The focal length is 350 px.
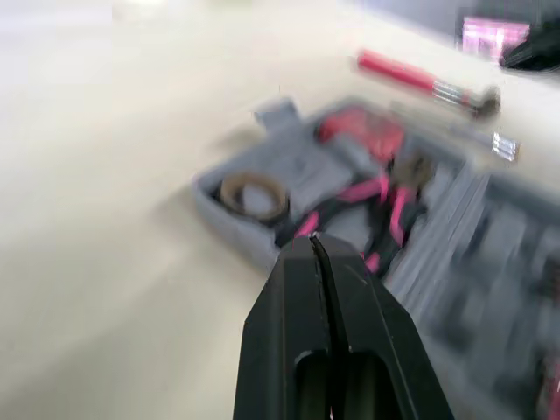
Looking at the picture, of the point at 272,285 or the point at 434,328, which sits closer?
the point at 272,285

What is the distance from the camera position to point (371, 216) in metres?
0.205

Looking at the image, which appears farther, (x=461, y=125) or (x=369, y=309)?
(x=461, y=125)

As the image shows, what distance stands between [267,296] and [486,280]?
16.8 cm

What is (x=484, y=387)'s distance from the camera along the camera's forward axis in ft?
0.466

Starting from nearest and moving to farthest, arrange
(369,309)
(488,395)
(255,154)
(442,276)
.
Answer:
(369,309) → (488,395) → (442,276) → (255,154)

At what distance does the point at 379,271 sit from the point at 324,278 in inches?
4.29

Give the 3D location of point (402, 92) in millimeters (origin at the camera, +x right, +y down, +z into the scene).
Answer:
(137, -136, 396)

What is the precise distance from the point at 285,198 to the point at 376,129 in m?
0.117

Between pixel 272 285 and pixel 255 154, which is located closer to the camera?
pixel 272 285

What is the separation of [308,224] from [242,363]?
13.0 cm

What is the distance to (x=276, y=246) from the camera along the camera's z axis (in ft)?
0.576

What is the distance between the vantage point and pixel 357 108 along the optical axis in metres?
0.290

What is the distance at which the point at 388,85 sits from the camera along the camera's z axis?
0.406 m

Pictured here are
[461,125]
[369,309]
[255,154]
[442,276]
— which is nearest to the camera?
[369,309]

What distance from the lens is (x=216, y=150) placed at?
24.9 centimetres

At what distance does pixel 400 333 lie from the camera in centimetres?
6.0

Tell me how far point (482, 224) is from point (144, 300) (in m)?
0.206

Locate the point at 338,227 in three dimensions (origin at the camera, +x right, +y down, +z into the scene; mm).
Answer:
(31, 10, 197)

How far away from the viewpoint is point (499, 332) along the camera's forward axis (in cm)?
16.5

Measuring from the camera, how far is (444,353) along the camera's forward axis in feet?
0.497

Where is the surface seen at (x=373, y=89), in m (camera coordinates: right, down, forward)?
(0.101, -0.137, 0.389)

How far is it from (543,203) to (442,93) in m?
0.209
